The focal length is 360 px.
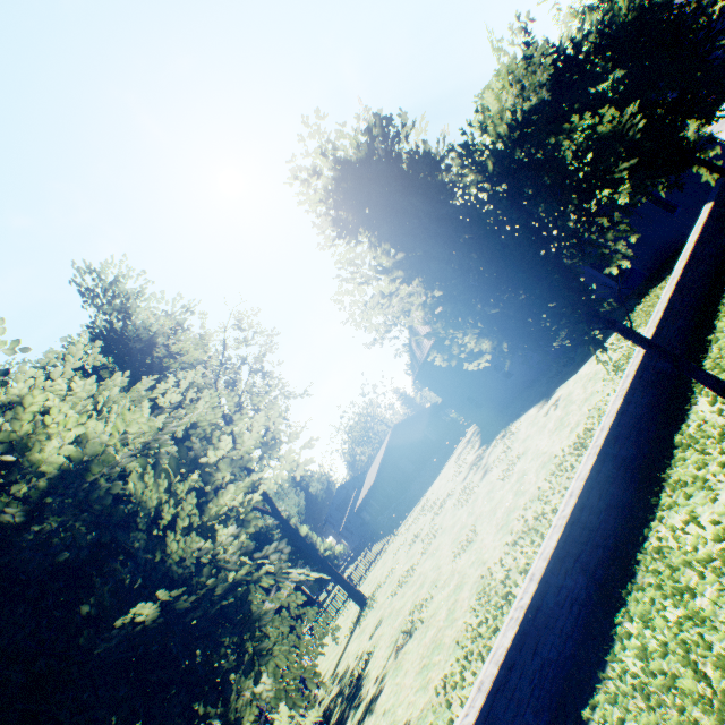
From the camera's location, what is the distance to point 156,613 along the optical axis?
163 centimetres

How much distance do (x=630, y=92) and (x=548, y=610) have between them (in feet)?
34.0

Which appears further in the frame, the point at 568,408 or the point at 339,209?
the point at 568,408

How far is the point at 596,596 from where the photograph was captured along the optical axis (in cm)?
507

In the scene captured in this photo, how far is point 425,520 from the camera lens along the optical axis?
22859 millimetres

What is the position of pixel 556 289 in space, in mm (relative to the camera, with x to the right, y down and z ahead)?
(3002, -1129, 5602)

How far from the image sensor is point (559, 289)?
5.59 meters

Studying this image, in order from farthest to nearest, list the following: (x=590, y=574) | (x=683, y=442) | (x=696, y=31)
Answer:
(x=696, y=31) > (x=683, y=442) > (x=590, y=574)

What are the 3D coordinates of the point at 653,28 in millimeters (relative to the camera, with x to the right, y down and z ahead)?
(5902, -6777, 7363)

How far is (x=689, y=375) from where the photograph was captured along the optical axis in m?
5.08

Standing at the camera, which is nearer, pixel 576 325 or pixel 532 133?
pixel 532 133

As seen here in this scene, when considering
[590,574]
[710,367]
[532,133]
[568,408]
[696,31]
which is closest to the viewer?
[532,133]

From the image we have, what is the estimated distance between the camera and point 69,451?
2.49 metres

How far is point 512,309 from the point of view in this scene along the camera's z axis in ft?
18.4

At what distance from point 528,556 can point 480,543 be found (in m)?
3.64

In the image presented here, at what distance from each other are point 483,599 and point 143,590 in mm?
8397

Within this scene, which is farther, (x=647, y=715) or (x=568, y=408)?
(x=568, y=408)

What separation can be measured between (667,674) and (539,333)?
4.17 m

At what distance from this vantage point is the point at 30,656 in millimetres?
1935

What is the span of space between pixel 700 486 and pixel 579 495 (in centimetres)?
152

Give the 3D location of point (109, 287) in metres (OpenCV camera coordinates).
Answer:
(-22.48, -6.69, 32.19)

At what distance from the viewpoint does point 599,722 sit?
3.78 metres

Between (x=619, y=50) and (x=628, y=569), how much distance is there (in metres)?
10.2
